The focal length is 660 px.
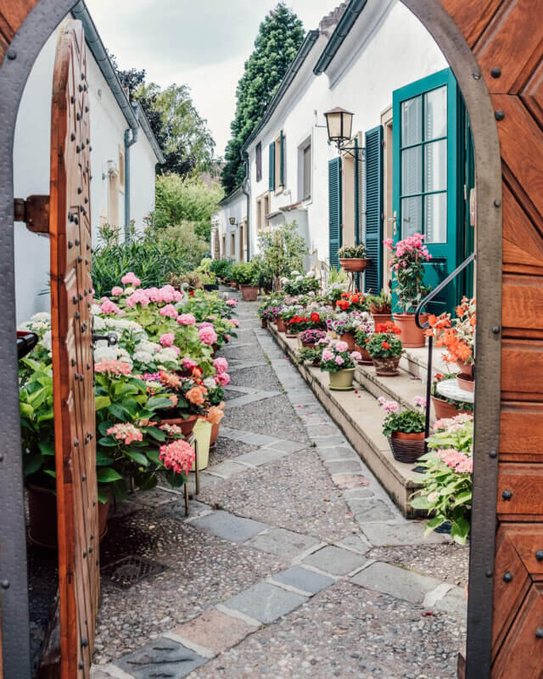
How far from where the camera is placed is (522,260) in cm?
201

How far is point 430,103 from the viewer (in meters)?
6.18

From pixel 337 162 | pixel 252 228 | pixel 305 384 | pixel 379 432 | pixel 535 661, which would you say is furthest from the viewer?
pixel 252 228

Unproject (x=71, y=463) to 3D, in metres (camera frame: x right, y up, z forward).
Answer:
(-0.55, -0.34, 1.82)

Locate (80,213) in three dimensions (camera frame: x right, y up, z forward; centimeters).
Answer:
(-64, 42, 221)

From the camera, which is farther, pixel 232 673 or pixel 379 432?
pixel 379 432

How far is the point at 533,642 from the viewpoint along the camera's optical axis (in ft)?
6.81

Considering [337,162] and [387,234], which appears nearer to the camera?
[387,234]

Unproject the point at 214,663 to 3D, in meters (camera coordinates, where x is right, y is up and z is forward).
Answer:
(-0.22, -1.22, 2.49)

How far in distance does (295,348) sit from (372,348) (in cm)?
301

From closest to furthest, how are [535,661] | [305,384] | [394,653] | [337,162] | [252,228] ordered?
[535,661]
[394,653]
[305,384]
[337,162]
[252,228]

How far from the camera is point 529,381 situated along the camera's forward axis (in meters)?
2.04

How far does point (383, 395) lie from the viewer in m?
5.79

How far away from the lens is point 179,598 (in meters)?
2.98

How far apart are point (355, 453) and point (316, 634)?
2.50 meters

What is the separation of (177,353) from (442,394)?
1.72 metres

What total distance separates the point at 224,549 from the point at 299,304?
6868 millimetres

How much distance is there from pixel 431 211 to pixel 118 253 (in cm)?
379

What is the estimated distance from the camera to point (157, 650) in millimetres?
2578

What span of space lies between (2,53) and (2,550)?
1.37 m

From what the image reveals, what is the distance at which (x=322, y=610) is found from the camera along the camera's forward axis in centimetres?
287

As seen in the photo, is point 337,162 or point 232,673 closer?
point 232,673

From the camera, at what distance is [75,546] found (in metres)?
1.91
